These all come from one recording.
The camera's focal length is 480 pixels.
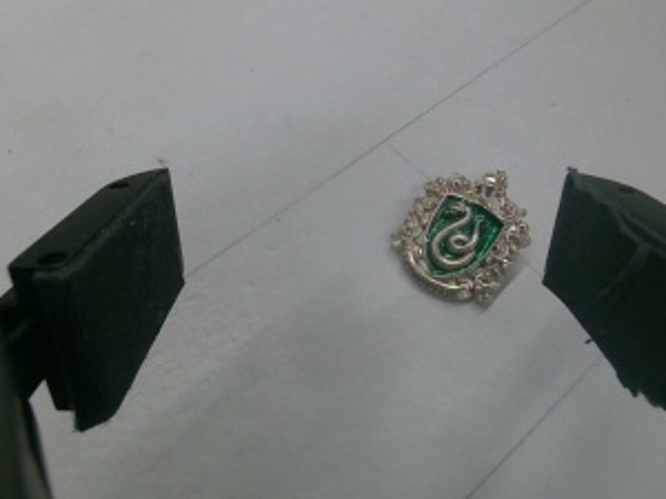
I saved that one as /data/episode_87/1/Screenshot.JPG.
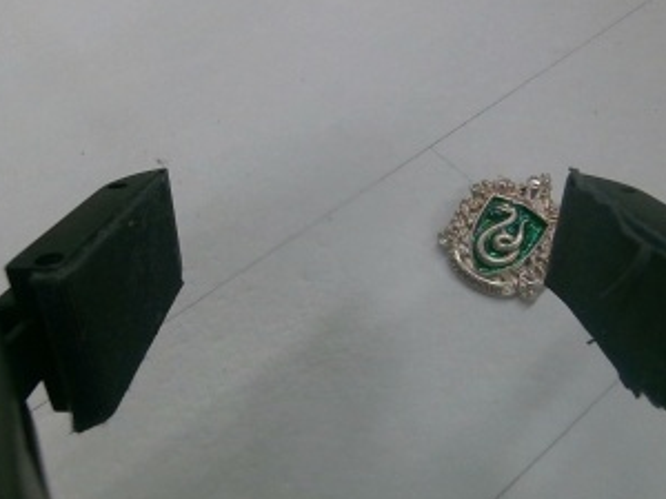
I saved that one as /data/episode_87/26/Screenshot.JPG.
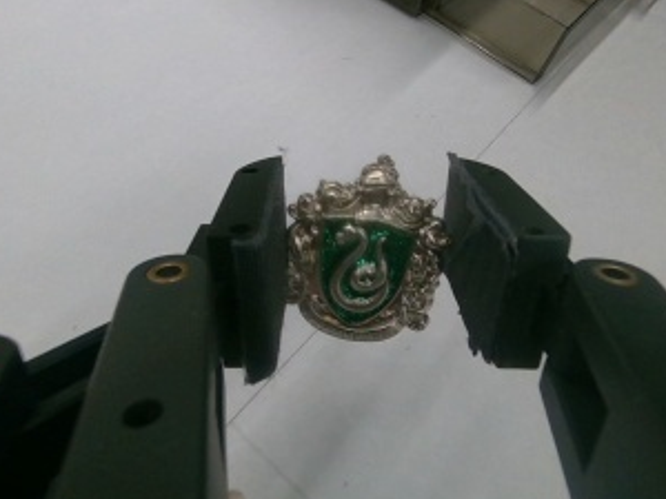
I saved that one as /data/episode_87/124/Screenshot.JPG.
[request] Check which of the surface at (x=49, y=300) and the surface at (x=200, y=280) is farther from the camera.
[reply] surface at (x=49, y=300)
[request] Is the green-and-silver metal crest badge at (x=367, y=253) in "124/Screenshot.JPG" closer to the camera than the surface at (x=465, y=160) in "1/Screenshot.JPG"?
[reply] yes
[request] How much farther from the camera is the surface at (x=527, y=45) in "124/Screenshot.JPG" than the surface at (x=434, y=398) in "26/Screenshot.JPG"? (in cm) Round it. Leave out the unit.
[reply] 10
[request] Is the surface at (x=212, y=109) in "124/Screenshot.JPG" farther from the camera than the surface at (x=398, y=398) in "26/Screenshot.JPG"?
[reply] yes
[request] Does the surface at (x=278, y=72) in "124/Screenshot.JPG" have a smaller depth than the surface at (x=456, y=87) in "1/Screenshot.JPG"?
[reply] no
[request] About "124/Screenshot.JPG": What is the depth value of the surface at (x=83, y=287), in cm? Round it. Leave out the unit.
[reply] 17
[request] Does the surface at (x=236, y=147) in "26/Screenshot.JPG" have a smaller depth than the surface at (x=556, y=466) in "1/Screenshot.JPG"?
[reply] no
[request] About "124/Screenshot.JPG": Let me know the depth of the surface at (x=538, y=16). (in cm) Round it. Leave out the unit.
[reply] 21
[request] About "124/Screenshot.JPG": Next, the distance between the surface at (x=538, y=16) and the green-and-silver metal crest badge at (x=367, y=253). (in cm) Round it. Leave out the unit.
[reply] 18
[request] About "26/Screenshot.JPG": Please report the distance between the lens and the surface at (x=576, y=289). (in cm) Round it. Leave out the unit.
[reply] 10
